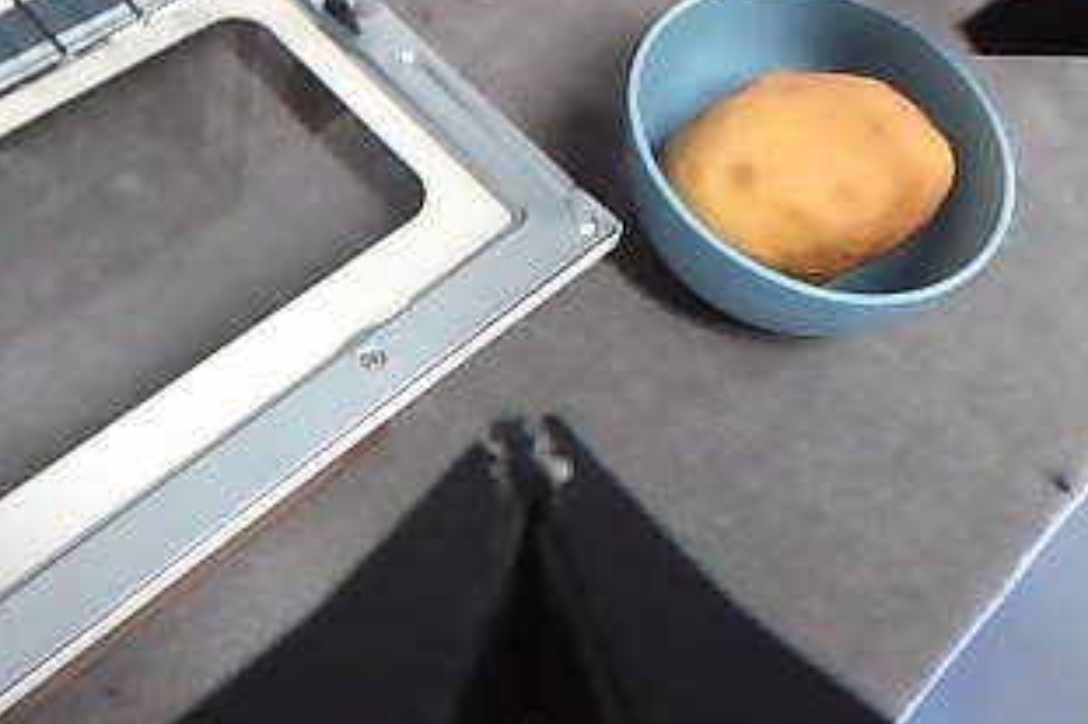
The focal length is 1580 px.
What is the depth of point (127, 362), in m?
0.444
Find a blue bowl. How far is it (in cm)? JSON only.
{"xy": [753, 26], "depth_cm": 51.5}
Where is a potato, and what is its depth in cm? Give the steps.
Position in the image: (816, 166)
Edge pixels: (718, 232), (910, 104)
Span in the image = √((910 − 718)² + (232 − 104)²) = 231 px
Real span ≈ 7.3 cm
Depth = focal length × real span ÷ span in the image = 1580 × 7.3 ÷ 231 = 49.9 cm
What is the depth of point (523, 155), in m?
0.468
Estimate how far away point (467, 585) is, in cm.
9.8
